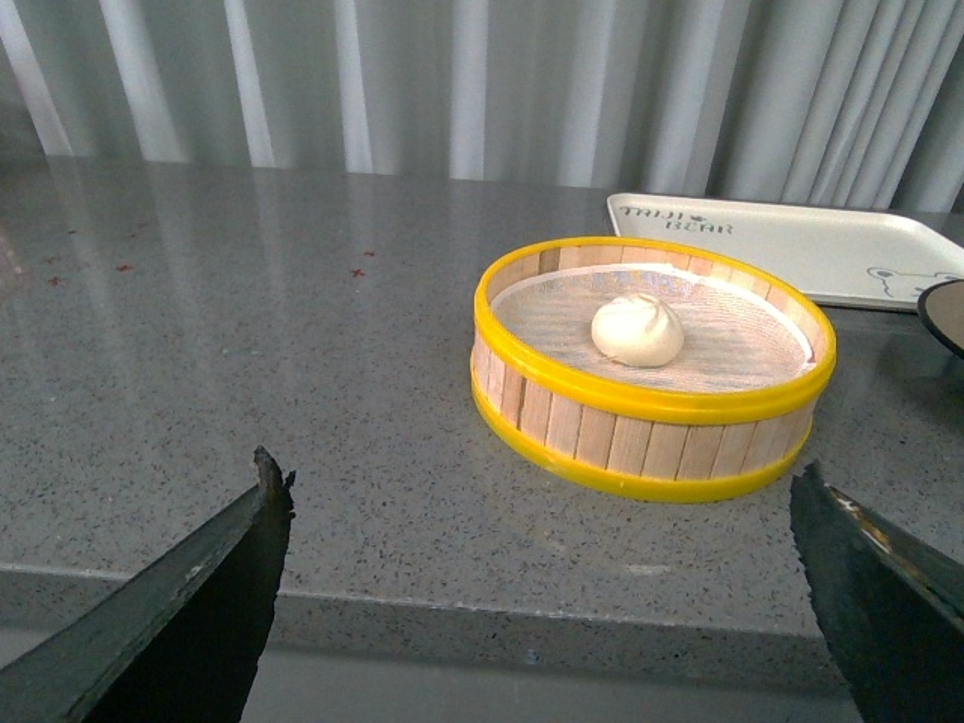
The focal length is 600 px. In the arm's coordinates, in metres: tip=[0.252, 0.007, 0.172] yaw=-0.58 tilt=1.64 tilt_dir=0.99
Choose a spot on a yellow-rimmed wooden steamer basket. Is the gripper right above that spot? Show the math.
Yellow-rimmed wooden steamer basket: pixel (649, 437)
Going straight down, the gripper lands: below the image
Gap right in the image ≈ 0.078 m
Gap up in the image ≈ 0.168 m
Image right, in the arm's axes = (cos(yaw), sin(yaw)) = (cos(-0.58), sin(-0.58)) = (0.836, -0.548)
Image up, in the arm's axes = (-sin(yaw), cos(yaw)) = (0.548, 0.836)
Move = gap right * image right + gap up * image up = 0.078 * (0.836, -0.548) + 0.168 * (0.548, 0.836) = (0.157, 0.098) m
Goal = tip + move = (0.252, 0.007) + (0.157, 0.098) = (0.409, 0.105) m
Length of the move = sqrt(0.157^2 + 0.098^2) = 0.185 m
Lined up (within 0.02 m)? 0.185 >= 0.02, so no
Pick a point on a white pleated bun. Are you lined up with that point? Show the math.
White pleated bun: pixel (637, 327)
Going straight down, the gripper lands: below the image
Gap right in the image ≈ 0.089 m
Gap up in the image ≈ 0.256 m
Image right, in the arm's axes = (cos(yaw), sin(yaw)) = (cos(-0.58), sin(-0.58)) = (0.836, -0.548)
Image up, in the arm's axes = (-sin(yaw), cos(yaw)) = (0.548, 0.836)
Move = gap right * image right + gap up * image up = 0.089 * (0.836, -0.548) + 0.256 * (0.548, 0.836) = (0.215, 0.165) m
Goal = tip + move = (0.252, 0.007) + (0.215, 0.165) = (0.467, 0.172) m
Length of the move = sqrt(0.215^2 + 0.165^2) = 0.271 m
Lined up (within 0.02 m)? 0.271 >= 0.02, so no
